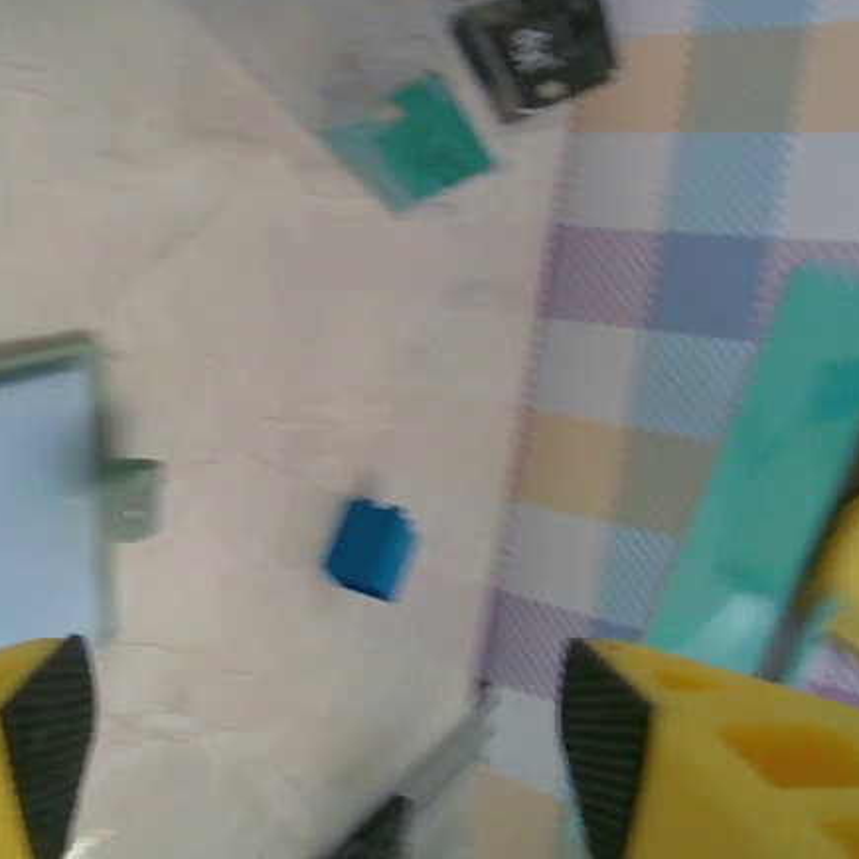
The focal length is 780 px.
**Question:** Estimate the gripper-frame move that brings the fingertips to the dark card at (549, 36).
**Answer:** Right 9.6 cm, then up 6.3 cm, then forward 28.8 cm.

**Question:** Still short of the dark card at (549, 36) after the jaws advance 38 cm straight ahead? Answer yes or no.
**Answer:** No.

